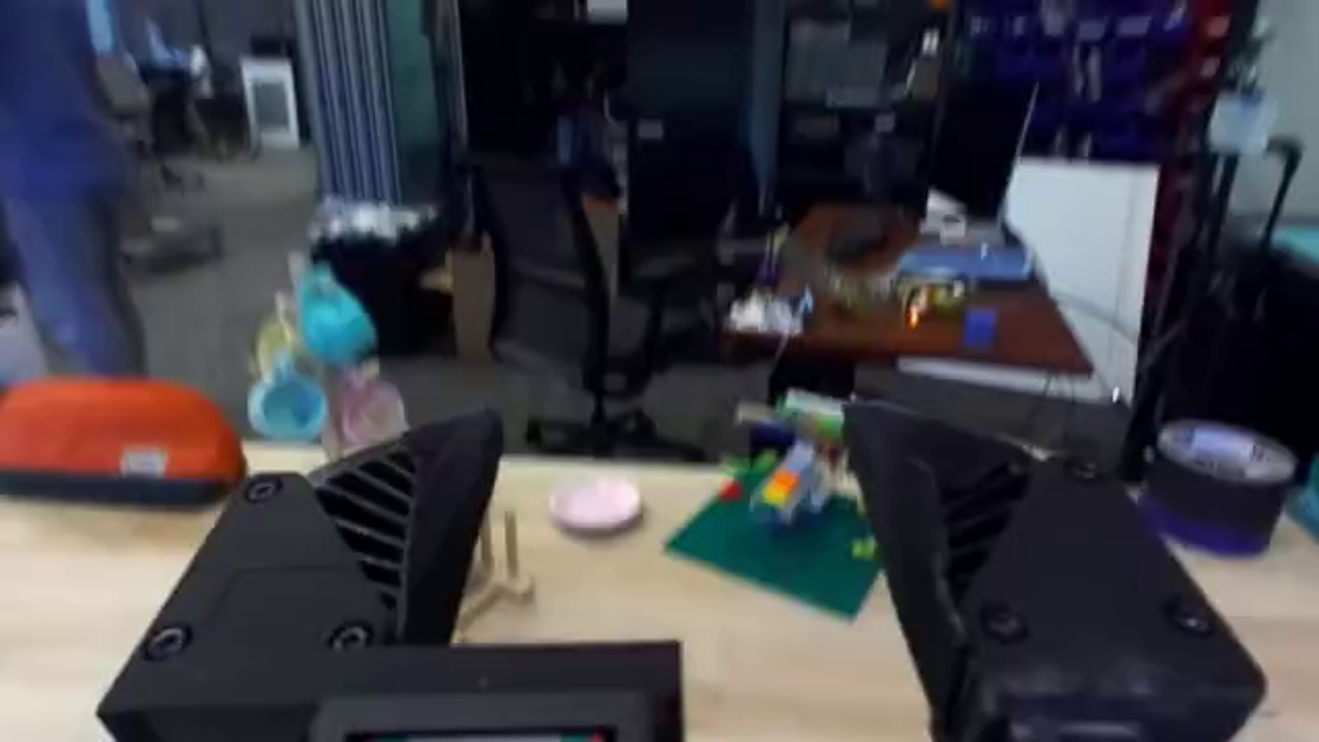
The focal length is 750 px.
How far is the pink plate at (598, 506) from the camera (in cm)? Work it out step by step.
True span ≈ 7.6 cm
Edges: (551, 506), (639, 506)
Apparent span = 639 - 551 = 88 px
Depth = focal length × true span / apparent span = 750 × 7.6 / 88 = 64.8 cm
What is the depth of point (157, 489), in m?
0.653
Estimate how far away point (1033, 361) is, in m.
1.323
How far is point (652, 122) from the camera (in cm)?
372.8
